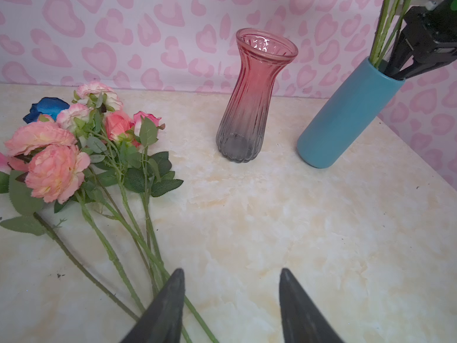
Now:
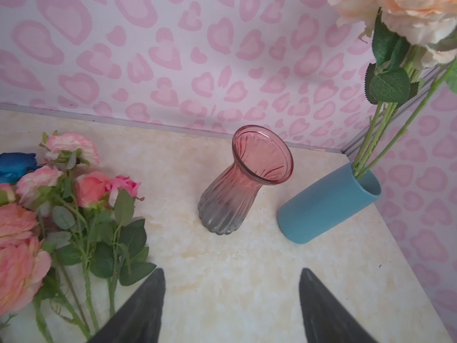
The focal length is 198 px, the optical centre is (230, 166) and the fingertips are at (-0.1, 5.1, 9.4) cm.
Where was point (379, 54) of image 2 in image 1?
out of view
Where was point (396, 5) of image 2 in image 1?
out of view
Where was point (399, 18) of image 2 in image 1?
out of view
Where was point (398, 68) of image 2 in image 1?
out of view
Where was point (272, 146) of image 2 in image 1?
[275, 43]
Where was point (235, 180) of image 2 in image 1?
[246, 81]
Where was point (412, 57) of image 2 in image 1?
out of view
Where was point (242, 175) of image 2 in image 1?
[251, 71]
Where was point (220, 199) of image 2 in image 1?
[235, 114]
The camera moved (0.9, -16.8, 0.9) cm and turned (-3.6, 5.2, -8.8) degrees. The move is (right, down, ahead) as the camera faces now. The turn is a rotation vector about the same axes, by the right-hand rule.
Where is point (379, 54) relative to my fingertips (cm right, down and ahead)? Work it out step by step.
In image 1: out of view, so can't triangulate
Depth ≈ 19.7 cm
Right of the camera ≈ 14.9 cm
Down from the camera ≈ -10.5 cm
Offset = (right, down, depth) − fingertips = (14.9, -10.5, 19.7) − (-0.1, 5.1, 9.4) = (15.0, -15.6, 10.3) cm
Between the fingers? no
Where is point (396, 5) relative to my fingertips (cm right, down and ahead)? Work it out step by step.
In image 1: out of view, so can't triangulate
Depth ≈ 15.8 cm
Right of the camera ≈ 13.3 cm
Down from the camera ≈ -12.1 cm
Offset = (right, down, depth) − fingertips = (13.3, -12.1, 15.8) − (-0.1, 5.1, 9.4) = (13.4, -17.2, 6.4) cm
Between the fingers? no
